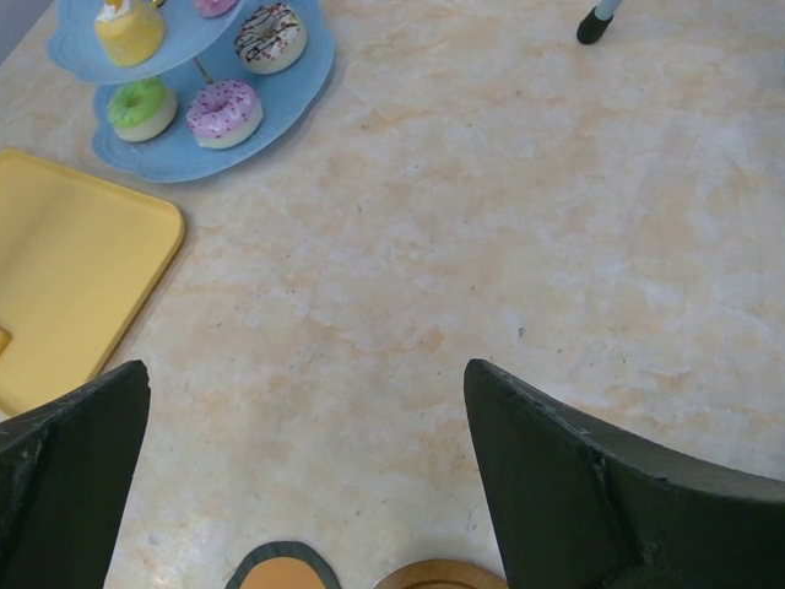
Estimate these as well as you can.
Lining my fingers up with the tray at pixel (43, 254) takes a sideways move of 26.2cm left.
Distance from the fingertips to the yellow pastry at pixel (119, 37): 38.0cm.
With respect to the gripper tips, the lateral displacement of the purple donut at pixel (223, 103) is 8.1cm left.
Measured along the approach axis, the fingertips are short of the purple donut at pixel (223, 103) by 35.6cm.
For the fingertips to be even with the tray at pixel (43, 254), the arm must advance 28.0cm.
